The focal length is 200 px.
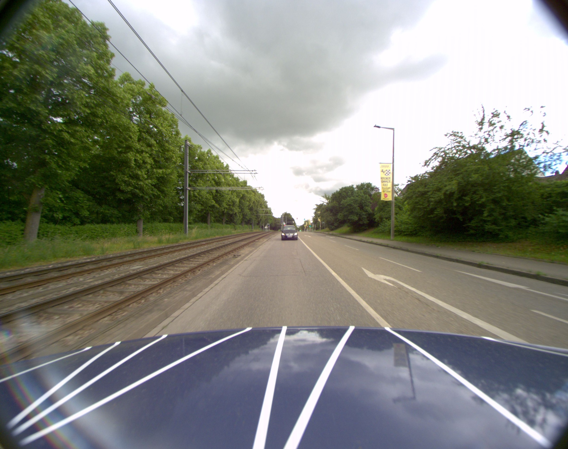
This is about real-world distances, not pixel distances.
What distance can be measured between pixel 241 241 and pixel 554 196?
21726 mm

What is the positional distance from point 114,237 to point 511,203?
26115 millimetres

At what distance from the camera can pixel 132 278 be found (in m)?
6.81

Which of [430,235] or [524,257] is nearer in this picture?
[524,257]

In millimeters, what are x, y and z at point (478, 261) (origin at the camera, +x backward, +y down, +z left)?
(-8638, 1519, -8372)

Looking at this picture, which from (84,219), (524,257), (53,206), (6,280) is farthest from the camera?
(84,219)

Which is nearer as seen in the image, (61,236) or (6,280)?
(6,280)

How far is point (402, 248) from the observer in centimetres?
1394

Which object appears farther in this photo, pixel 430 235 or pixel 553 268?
pixel 430 235

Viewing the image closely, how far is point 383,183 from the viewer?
19.7m

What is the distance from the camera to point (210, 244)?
59.3 feet

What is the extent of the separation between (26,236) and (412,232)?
2642 cm

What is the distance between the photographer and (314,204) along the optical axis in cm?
5184

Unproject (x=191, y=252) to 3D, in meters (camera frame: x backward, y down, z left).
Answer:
(-13.41, 1.71, 6.29)

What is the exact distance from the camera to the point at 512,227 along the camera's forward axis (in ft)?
33.6

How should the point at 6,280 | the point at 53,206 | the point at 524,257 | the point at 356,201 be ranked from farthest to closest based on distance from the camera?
the point at 356,201 > the point at 53,206 > the point at 524,257 > the point at 6,280

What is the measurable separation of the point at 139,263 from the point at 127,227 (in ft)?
33.6

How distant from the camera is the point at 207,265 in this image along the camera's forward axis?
8.56 metres

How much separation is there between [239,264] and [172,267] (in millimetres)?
2816

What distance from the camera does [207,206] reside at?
31.3m

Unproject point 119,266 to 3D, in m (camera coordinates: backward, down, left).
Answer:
(-8.27, 1.64, 6.85)

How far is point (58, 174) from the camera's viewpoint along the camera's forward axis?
10476 millimetres

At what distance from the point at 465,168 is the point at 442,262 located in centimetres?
585
